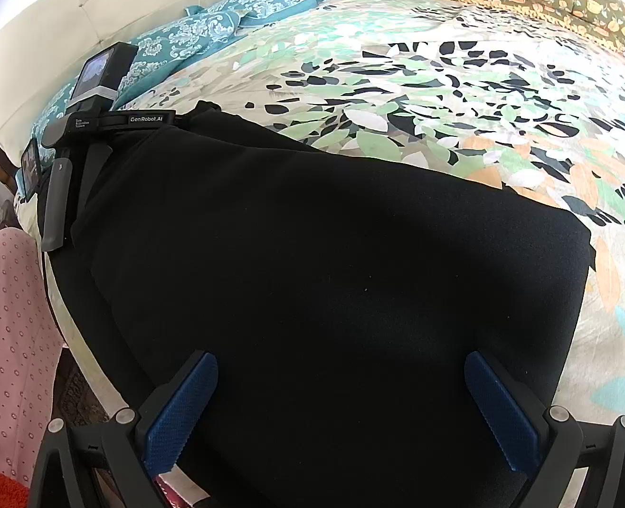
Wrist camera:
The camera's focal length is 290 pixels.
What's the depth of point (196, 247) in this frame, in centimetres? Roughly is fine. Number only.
14
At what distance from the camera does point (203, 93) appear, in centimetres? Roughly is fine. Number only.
42
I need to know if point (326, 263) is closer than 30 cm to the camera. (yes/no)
yes
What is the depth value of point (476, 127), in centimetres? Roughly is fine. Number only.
21
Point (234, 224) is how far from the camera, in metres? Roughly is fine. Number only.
0.14
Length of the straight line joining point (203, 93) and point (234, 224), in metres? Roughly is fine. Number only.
0.40
